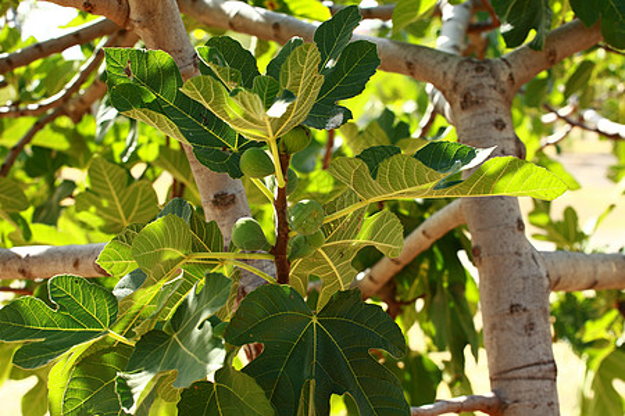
The unripe green fig at (249, 235) width (centimetres)? No need to be exact.

3

Tell me the actual length of the pale green leaf at (425, 179). [centimetres] No need to be exact.

19

Range to the unripe green fig at (249, 235) (centimetres)? No need to be exact.

78

